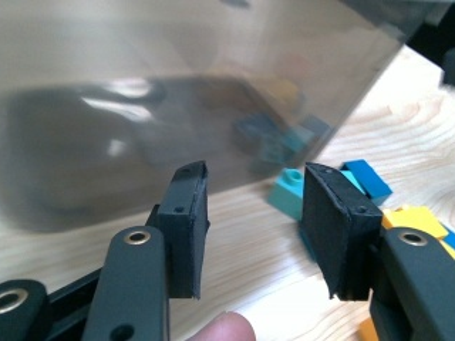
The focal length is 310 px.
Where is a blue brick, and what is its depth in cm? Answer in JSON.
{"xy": [285, 199], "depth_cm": 18.3}
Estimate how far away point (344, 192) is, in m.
0.08
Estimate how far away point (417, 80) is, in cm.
39.5
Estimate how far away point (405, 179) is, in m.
0.24
